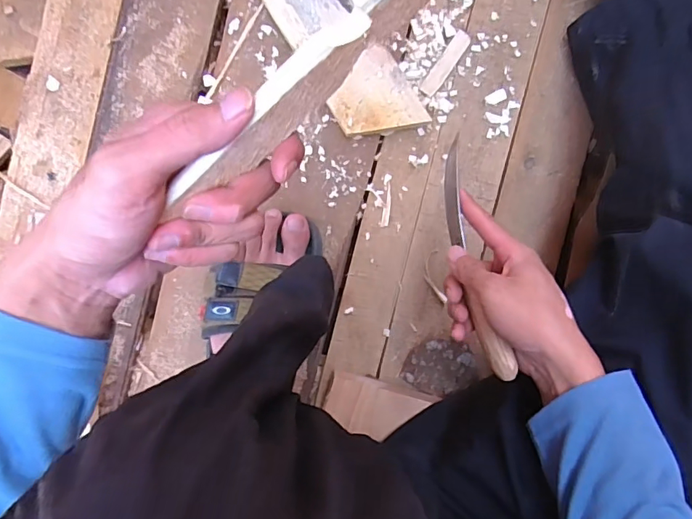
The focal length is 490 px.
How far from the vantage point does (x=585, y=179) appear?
0.578m

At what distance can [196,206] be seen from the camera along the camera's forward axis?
244 mm

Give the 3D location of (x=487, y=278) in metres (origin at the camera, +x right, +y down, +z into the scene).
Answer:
(0.110, 0.015, 0.374)

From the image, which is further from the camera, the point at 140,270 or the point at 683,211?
the point at 683,211

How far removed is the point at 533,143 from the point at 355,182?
218 mm

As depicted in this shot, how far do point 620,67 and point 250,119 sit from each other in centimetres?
42.0

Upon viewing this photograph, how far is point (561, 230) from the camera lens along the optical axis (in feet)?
1.878

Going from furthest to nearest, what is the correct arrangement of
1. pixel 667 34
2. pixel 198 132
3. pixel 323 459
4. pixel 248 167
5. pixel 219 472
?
1. pixel 667 34
2. pixel 248 167
3. pixel 198 132
4. pixel 323 459
5. pixel 219 472

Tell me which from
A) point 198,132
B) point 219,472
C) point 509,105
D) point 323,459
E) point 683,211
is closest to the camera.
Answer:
point 219,472

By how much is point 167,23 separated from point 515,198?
1.402ft

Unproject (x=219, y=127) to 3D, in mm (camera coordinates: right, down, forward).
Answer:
(-53, -56, 212)

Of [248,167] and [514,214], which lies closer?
[248,167]

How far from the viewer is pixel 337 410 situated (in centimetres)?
52.6

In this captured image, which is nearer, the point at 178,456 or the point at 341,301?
the point at 178,456

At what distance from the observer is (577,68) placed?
53.3 centimetres

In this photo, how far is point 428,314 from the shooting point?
561 millimetres

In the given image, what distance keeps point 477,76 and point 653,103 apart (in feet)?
0.650

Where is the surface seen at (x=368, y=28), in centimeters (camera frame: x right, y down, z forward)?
(1.0, -10.1, 21.5)

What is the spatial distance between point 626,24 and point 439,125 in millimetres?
211

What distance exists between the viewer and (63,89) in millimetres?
534

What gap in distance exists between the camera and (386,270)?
56.6 centimetres

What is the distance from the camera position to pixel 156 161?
0.684 feet

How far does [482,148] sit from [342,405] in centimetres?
33.1
